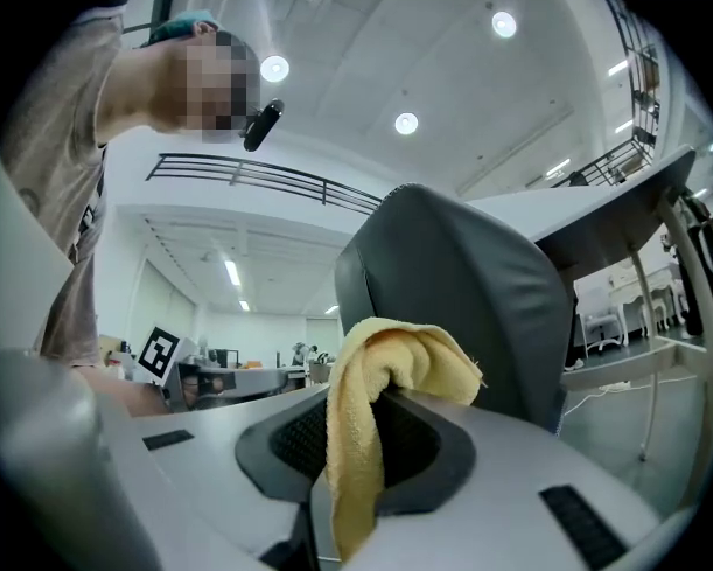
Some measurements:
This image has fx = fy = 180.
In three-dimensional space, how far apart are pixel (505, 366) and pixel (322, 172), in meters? 4.391 m.
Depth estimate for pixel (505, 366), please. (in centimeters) 11.2 cm.
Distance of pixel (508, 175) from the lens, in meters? 4.829 m.
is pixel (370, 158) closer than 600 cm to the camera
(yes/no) Yes.
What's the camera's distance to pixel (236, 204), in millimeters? 2028 mm.
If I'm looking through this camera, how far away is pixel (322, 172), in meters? 3.550 m.
